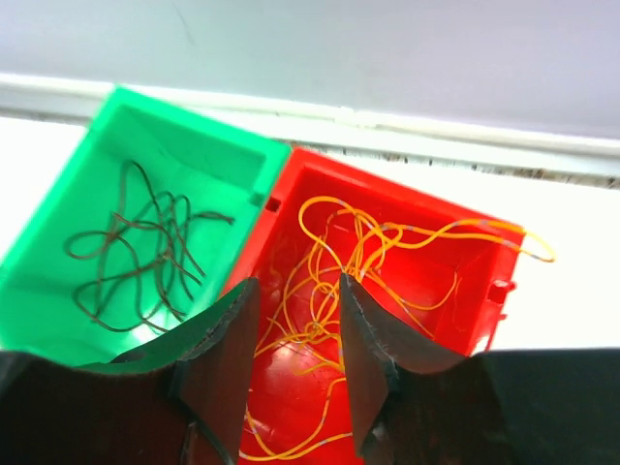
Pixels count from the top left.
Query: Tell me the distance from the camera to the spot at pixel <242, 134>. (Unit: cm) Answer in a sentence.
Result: In this image, the depth of the spot at pixel <242, 134> is roughly 20.7 cm.
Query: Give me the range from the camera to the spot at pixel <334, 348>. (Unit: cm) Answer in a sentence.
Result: The distance between the lens and the spot at pixel <334, 348> is 23.5 cm.
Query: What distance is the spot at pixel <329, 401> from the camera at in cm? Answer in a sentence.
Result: In camera coordinates, the spot at pixel <329, 401> has a depth of 22.5 cm.
